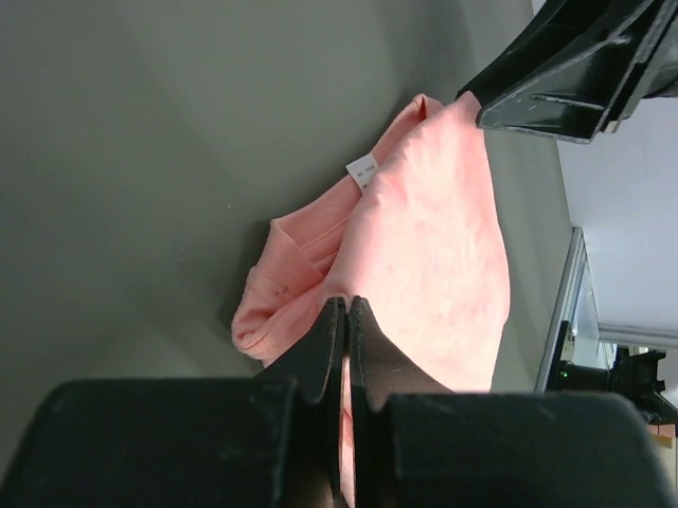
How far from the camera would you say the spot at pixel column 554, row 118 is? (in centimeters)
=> Approx. 27.5cm.
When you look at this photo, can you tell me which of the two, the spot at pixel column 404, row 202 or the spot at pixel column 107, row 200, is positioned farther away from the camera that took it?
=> The spot at pixel column 404, row 202.
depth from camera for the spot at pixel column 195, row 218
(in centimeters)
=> Approx. 16.2cm.
